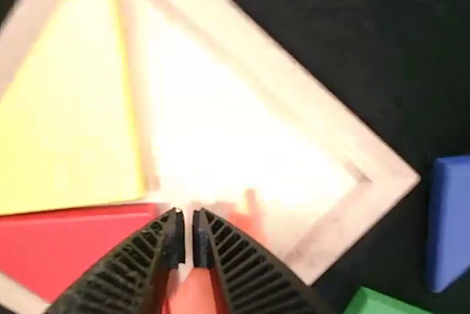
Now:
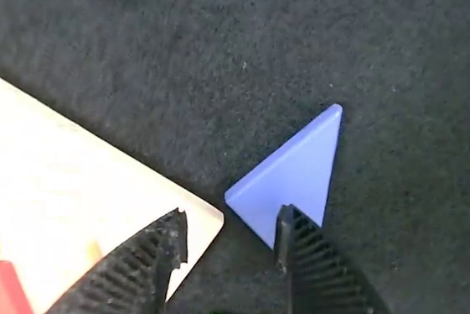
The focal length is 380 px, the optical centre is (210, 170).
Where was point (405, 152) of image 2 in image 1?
out of view
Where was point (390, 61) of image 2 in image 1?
out of view
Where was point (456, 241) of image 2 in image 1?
out of view
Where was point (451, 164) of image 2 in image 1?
out of view
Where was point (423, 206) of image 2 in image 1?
out of view
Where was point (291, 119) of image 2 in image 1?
out of view
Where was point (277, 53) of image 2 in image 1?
out of view
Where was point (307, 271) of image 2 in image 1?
on the gripper
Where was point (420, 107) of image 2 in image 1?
out of view
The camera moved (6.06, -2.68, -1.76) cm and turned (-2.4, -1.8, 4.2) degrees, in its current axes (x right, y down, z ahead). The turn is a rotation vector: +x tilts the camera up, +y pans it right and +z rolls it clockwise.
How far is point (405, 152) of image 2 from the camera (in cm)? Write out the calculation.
In image 1: out of view, so can't triangulate
Depth by eye ≈ 13.2 cm
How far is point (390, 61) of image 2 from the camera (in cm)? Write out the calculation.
In image 1: out of view, so can't triangulate
Depth by eye ≈ 12.2 cm
